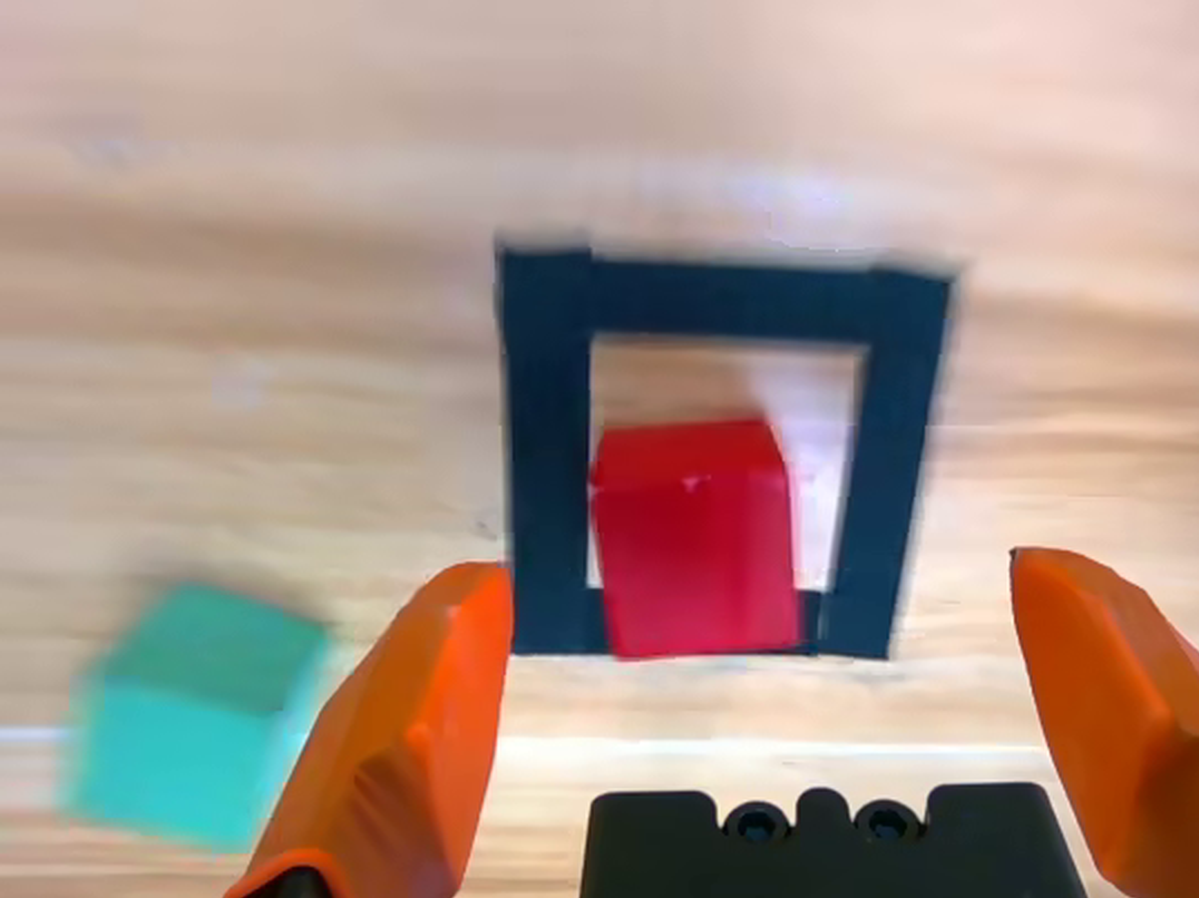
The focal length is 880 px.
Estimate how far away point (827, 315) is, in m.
0.201
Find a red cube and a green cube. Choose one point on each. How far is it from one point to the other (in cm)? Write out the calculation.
Red cube: pixel (689, 498), depth ≈ 17.4 cm
Green cube: pixel (199, 709), depth ≈ 18.5 cm
Difference across the image ≈ 11.4 cm
Depth difference = 18.5 - 17.4 = 1.1 cm
Total distance = √(difference across the image² + depth difference²) = √(11.4² + 1.1²) = 11.5 cm
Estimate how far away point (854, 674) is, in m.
0.241
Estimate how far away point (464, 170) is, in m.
0.184
